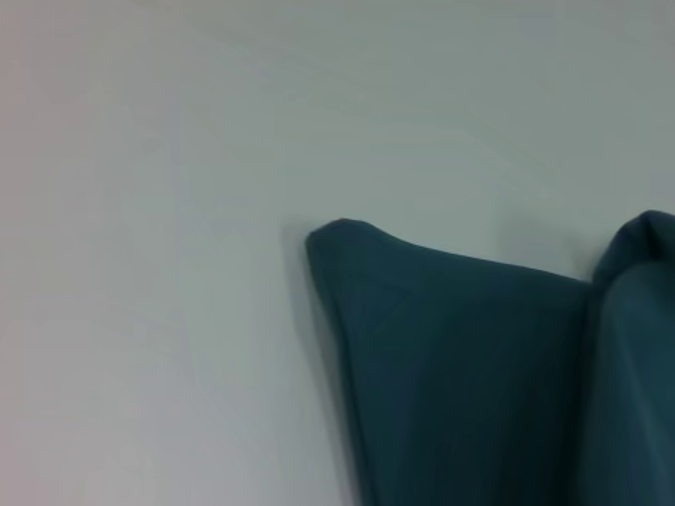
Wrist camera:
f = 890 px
Does the surface at (386, 75) or the surface at (351, 355) sit farther from the camera? Answer in JSON. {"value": "surface at (386, 75)"}
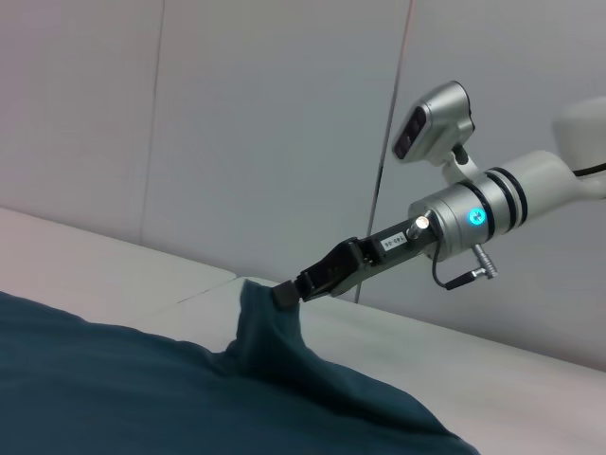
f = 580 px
Does the surface at (156, 311) or the shirt at pixel (115, 380) sit farther from the camera? Answer in JSON. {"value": "surface at (156, 311)"}
